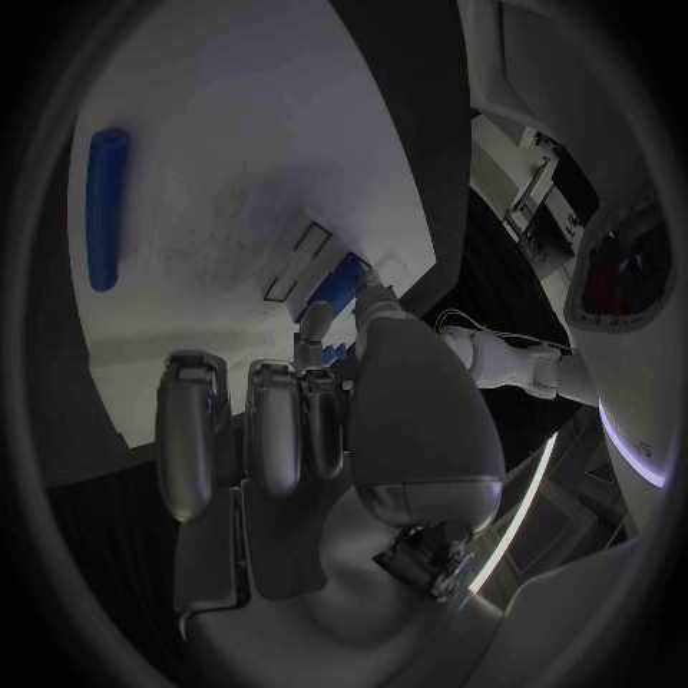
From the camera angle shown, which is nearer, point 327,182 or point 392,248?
point 327,182

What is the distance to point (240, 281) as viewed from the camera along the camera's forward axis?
0.113m

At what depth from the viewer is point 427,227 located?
0.651 feet

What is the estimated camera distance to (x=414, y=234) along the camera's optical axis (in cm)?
19.3

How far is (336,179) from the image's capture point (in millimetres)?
97

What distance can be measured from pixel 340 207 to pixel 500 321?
1.493 metres

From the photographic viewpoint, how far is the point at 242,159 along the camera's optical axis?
2.44 inches

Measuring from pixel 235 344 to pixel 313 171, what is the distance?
0.393 ft

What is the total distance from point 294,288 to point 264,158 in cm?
7.5

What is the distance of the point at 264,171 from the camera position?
0.235 ft

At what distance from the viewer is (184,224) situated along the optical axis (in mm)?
64

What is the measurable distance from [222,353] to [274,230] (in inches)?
3.48

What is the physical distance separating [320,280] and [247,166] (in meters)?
0.081

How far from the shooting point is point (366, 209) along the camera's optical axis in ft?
0.421

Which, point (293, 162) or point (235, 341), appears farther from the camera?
point (235, 341)

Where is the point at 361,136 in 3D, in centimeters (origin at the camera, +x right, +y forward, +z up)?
(1.2, 8.2, 9.0)

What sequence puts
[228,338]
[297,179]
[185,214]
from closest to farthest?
[185,214], [297,179], [228,338]

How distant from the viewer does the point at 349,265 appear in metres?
0.134

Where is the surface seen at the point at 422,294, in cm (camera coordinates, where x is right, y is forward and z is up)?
(19.6, 42.7, 9.2)

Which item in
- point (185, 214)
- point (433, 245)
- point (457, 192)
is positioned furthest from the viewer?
point (433, 245)

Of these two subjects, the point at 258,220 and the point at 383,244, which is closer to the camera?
the point at 258,220

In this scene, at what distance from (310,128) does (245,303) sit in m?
0.101

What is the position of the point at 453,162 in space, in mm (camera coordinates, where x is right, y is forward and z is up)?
(107, 132, 136)
